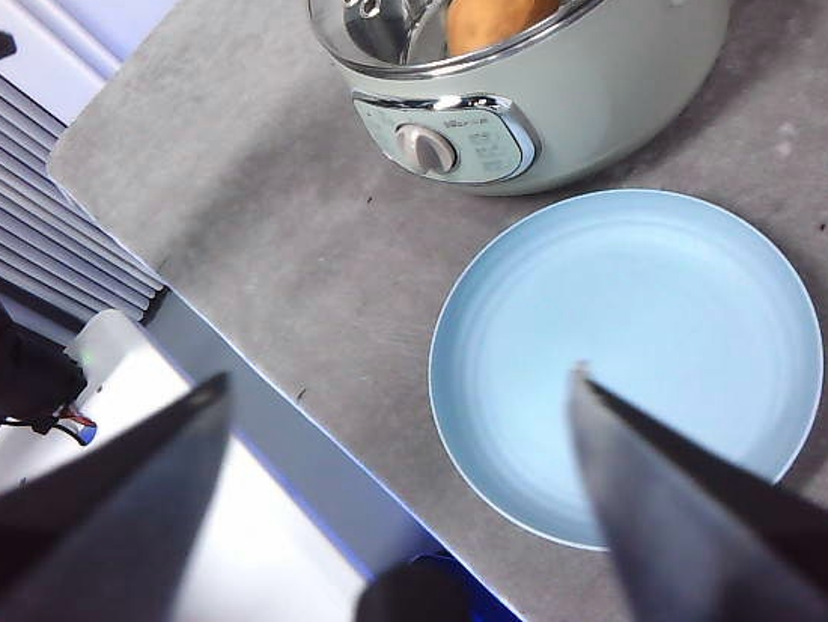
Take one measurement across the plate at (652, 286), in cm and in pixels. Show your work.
True size ≈ 20.0 cm
Edge pixels: (438, 430), (804, 288)
Size in the image = √((804 − 438)² + (430 − 288)²) = 393 px
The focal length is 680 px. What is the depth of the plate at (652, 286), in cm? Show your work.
Depth = focal length × true size / size in the image = 680 × 20.0 / 393 = 34.6 cm
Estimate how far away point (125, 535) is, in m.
0.090
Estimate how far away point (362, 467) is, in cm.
42.2
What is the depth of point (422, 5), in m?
0.491
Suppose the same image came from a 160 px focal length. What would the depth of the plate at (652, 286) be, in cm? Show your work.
Depth = focal length × true size / size in the image = 160 × 20.0 / 393 = 8.1 cm
